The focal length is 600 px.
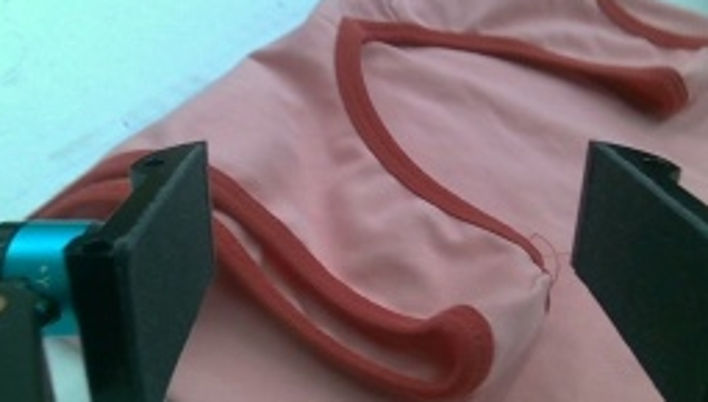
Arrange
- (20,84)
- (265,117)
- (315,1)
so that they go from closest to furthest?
(265,117)
(20,84)
(315,1)

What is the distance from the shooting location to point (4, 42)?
0.813ft

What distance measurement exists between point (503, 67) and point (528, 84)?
0.046 feet

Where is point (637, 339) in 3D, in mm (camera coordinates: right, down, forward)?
(44, 21, 95)

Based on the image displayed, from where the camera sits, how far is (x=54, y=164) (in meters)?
0.202

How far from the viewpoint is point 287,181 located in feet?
0.643

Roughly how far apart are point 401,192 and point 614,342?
0.253ft

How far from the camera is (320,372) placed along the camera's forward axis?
0.160 meters

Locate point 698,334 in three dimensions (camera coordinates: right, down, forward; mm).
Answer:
(45, 17, 80)

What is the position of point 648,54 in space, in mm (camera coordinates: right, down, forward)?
(134, -67, 273)

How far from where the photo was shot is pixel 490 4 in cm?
27.6

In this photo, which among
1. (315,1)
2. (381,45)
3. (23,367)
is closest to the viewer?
(23,367)

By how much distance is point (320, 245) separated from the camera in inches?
7.32

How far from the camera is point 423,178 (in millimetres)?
203

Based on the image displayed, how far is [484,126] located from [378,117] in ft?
0.152

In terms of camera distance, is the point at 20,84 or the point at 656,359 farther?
the point at 20,84

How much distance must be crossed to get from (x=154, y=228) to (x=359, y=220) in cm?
11.5

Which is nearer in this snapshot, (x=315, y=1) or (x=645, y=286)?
(x=645, y=286)

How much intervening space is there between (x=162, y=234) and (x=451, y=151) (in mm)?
156

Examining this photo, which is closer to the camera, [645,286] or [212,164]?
[645,286]

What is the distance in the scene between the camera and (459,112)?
24.3 centimetres

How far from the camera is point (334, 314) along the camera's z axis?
16.7cm

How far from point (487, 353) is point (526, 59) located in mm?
160
